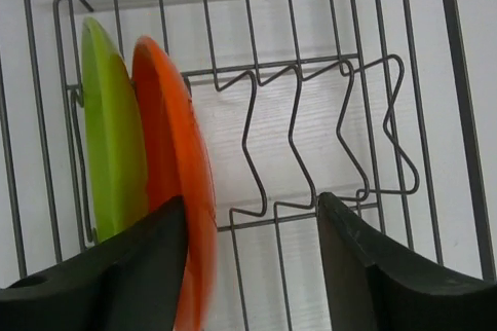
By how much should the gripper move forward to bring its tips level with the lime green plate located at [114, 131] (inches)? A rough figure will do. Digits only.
1
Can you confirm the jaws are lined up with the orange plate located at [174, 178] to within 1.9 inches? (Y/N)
Y
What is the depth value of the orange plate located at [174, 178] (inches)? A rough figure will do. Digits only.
7
